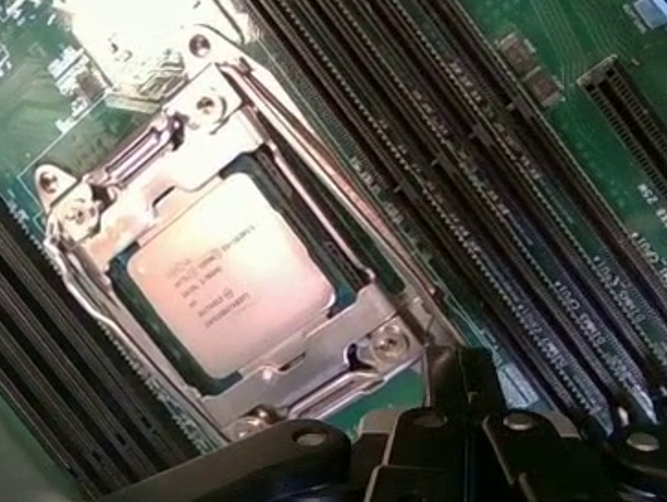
Tell me the distance from the viewpoint to the dark metal-framed socket @ <81, 216>. A rough figure will do. Reply in plain English.
Roughly 184 mm.
am i right that the spot at pixel <140, 495> is further from camera than the spot at pixel <594, 344>
(yes/no)
No.
Could you estimate how far the small flat silver-grey square cpu @ <223, 282> is from the camera? A rough figure will do. Reply in plain English.
176 mm, roughly.
Need depth of the spot at pixel <462, 287> from the camera. A rough figure will do. Reply in plain English.
About 163 mm from the camera.
Compute the norm of the vector from the dark metal-framed socket @ <81, 216> to the small flat silver-grey square cpu @ <223, 282>. A rough figure will do. Reply in plain English.
Straight line: 40 mm.
What is the depth value of the spot at pixel <631, 122>? A rough figure will do. Reply in plain English.
138 mm from the camera.
How far is the spot at pixel <631, 122> to the spot at pixel <311, 138>? A rough figure will do. Reply in plain English.
They're about 69 mm apart.
